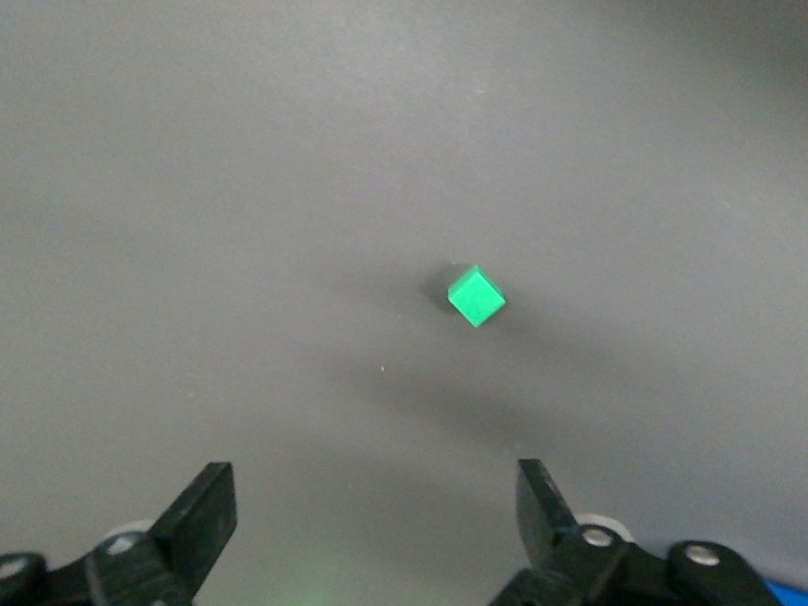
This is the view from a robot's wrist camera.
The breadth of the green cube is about 3.7 cm.
